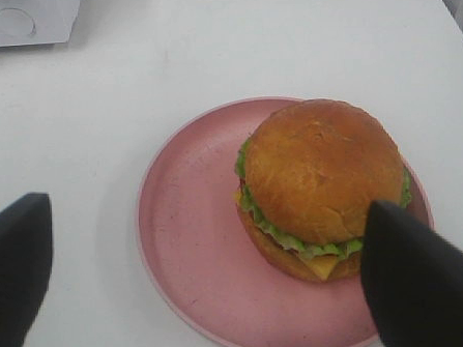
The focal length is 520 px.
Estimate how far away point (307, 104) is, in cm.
35.4
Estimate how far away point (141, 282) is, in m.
0.369
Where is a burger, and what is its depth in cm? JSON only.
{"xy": [312, 168], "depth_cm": 31.3}
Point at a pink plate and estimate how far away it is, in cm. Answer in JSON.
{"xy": [204, 264], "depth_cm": 37.2}
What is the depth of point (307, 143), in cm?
32.2
